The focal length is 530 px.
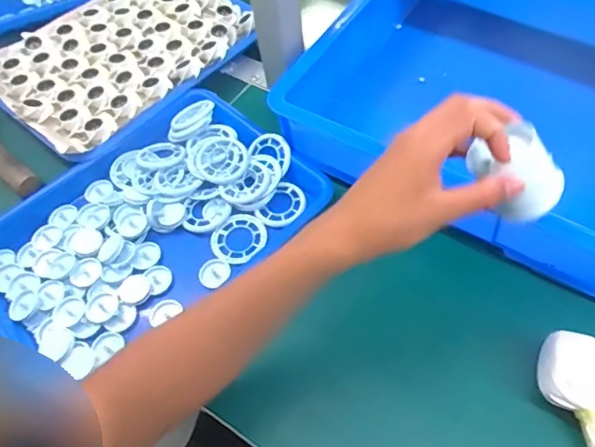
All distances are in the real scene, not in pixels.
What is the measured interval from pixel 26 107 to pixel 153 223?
23.8cm

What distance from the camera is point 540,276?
1.677 ft

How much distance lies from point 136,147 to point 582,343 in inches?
20.05

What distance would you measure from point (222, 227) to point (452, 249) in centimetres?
24.4

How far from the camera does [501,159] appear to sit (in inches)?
13.99

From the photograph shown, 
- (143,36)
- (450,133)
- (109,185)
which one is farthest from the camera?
(143,36)

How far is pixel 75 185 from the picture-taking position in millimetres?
613

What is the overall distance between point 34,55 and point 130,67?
0.462 feet

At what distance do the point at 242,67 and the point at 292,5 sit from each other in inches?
6.25

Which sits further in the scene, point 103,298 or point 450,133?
point 103,298

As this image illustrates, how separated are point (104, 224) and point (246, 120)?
0.208 metres

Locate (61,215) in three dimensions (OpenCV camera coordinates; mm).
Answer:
(-261, -11, 602)

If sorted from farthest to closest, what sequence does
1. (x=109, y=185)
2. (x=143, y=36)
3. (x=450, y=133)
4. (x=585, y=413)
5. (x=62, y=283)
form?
1. (x=143, y=36)
2. (x=109, y=185)
3. (x=62, y=283)
4. (x=585, y=413)
5. (x=450, y=133)

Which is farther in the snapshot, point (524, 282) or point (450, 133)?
point (524, 282)

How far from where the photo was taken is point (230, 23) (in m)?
0.717

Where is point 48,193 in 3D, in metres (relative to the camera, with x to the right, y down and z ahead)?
(-0.278, -0.035, 0.605)

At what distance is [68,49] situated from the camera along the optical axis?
2.362 ft

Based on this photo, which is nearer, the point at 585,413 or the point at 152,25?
the point at 585,413

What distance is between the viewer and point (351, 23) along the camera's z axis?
24.69 inches

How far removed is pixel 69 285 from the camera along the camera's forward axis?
1.803 feet

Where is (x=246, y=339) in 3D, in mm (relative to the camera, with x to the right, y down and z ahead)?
(-38, 87, 409)

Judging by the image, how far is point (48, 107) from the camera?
65.9 cm

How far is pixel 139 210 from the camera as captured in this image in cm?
58.1
